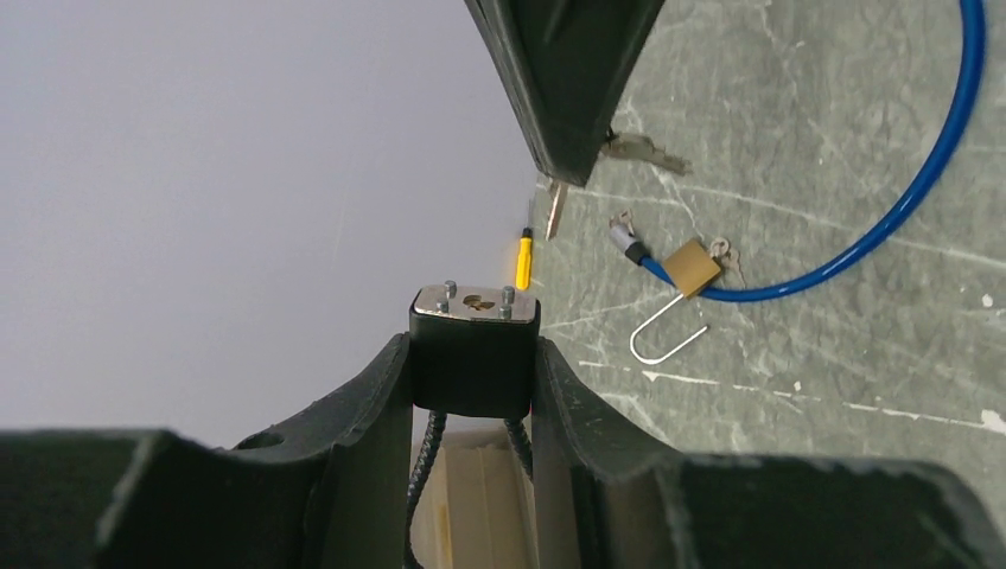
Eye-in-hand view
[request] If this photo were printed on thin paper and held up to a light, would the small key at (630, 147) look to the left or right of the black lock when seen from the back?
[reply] left
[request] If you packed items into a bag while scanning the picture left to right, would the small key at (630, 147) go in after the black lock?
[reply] yes
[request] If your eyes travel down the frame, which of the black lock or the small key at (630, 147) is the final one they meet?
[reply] the black lock
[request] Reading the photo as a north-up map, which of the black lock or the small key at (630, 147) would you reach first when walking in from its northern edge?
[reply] the small key
